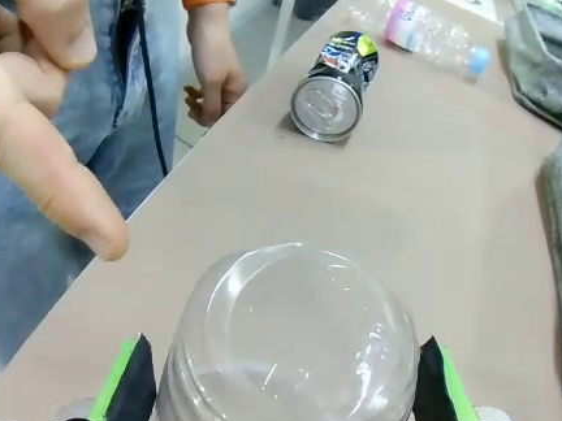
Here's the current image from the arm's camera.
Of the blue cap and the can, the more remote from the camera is the blue cap.
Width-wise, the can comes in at 42 millimetres.
